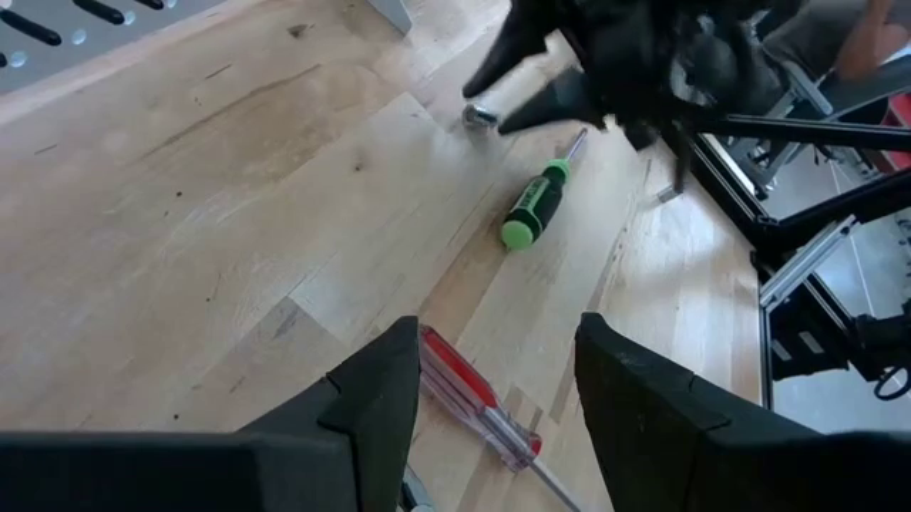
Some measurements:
Operator: left/right distance from the fingertips to the red-handled screwdriver at 470,398
Reply in plain English.
Robot: Maybe 0.004 m left.
Operator: which way in the cam pic up or down so the jaws face the red-handled screwdriver at 470,398
Reply in plain English.
Robot: Go down.
Operator: Along the approach vector, what's the offset from the TCP to the red-handled screwdriver at 470,398? Reply in plain English.
Robot: Estimated 0.100 m.
